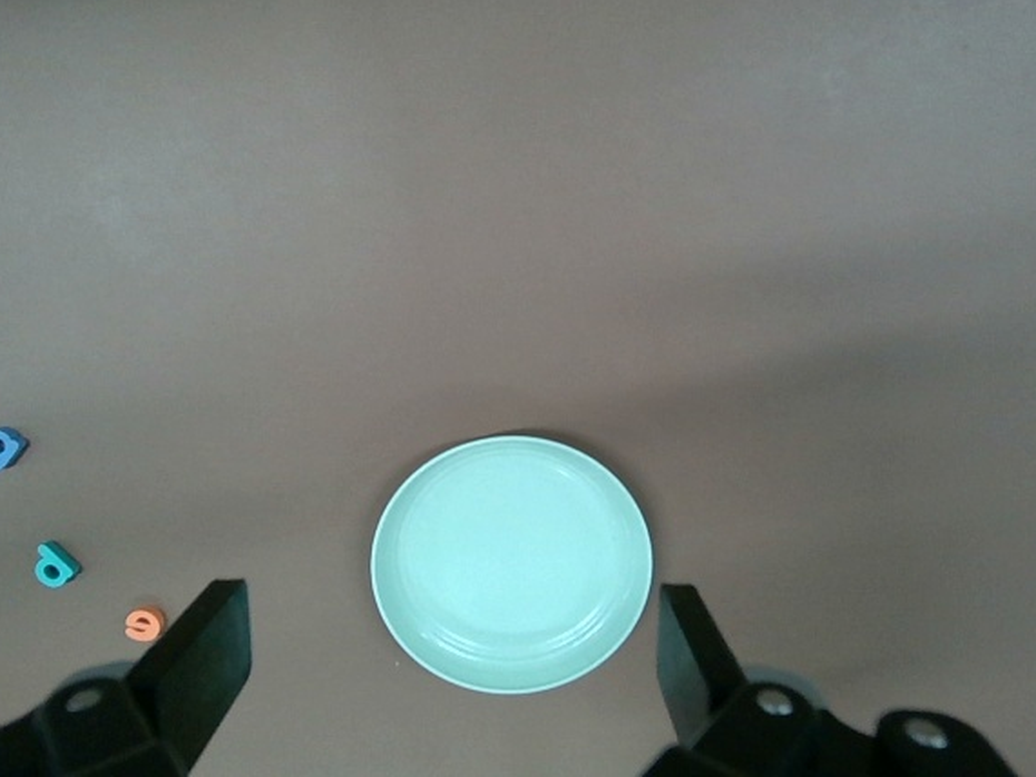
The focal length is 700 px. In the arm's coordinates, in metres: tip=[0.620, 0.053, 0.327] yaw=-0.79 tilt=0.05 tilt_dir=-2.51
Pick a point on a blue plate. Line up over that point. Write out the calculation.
Blue plate: pixel (512, 560)
Where the gripper would land: (490, 353)
Gap right in the picture ≈ 0.013 m
Gap up in the picture ≈ -0.156 m
Picture right, in the arm's axes = (cos(yaw), sin(yaw)) = (cos(-0.79), sin(-0.79)) = (0.704, -0.710)
Picture up, in the arm's axes = (-sin(yaw), cos(yaw)) = (0.710, 0.704)
Move = gap right * picture right + gap up * picture up = 0.013 * (0.704, -0.710) + (-0.156) * (0.710, 0.704) = (-0.102, -0.119) m
Goal = tip + move = (0.620, 0.053) + (-0.102, -0.119) = (0.518, -0.066) m
Length of the move = sqrt((-0.102)^2 + (-0.119)^2) = 0.157 m
Lined up to begin with (within 0.02 m)? 0.157 >= 0.02, so no
